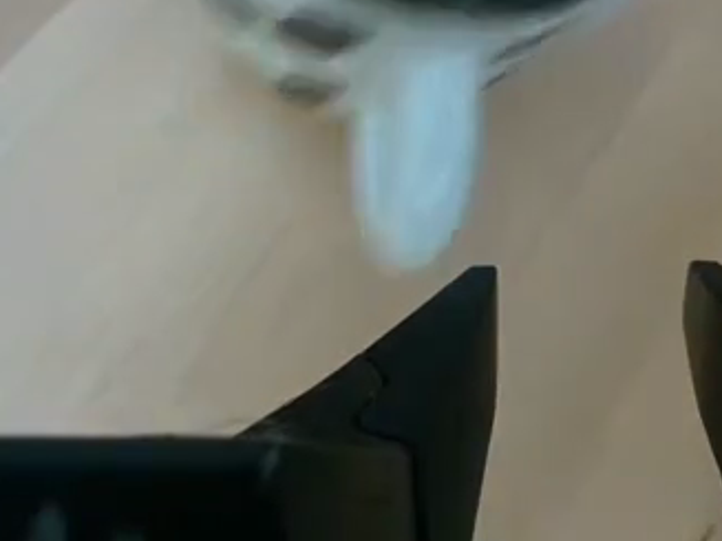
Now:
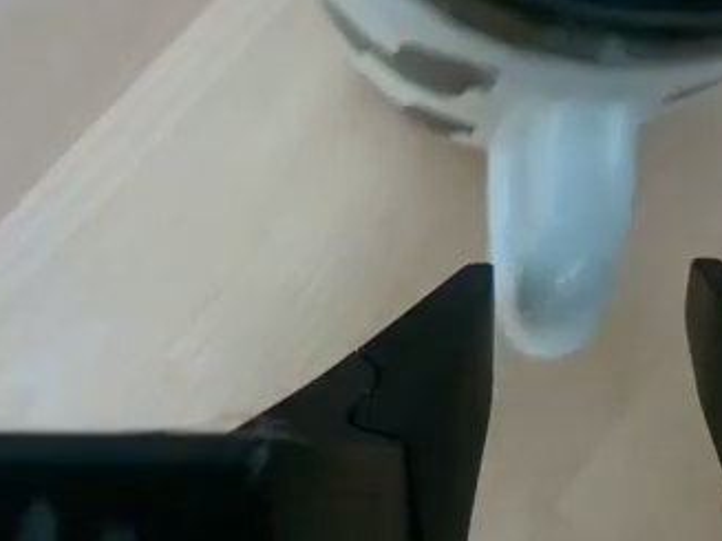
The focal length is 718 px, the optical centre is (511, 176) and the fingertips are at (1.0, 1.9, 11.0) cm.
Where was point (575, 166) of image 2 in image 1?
[431, 115]
